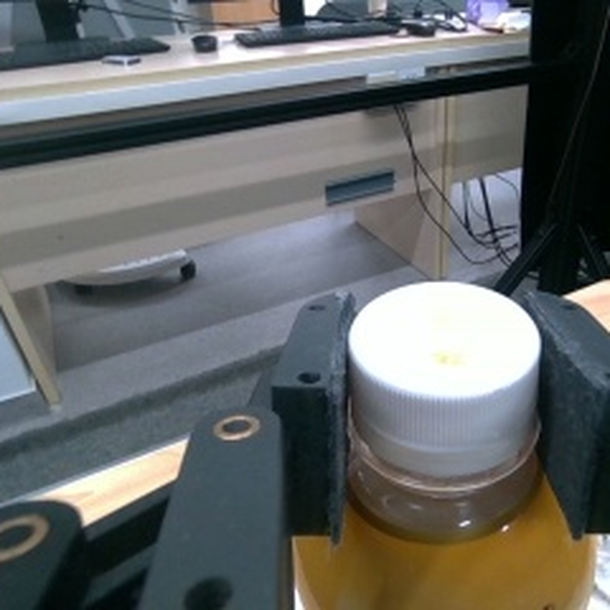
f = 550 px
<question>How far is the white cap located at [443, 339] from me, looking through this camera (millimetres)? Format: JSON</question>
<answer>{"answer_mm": 89}</answer>
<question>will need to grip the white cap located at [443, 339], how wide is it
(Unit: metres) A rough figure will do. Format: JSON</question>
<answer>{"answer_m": 0.03}</answer>
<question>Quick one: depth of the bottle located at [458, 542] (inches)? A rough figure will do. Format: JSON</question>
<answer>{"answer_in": 3}</answer>
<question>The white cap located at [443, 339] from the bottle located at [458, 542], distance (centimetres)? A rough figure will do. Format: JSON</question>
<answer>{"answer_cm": 3}</answer>
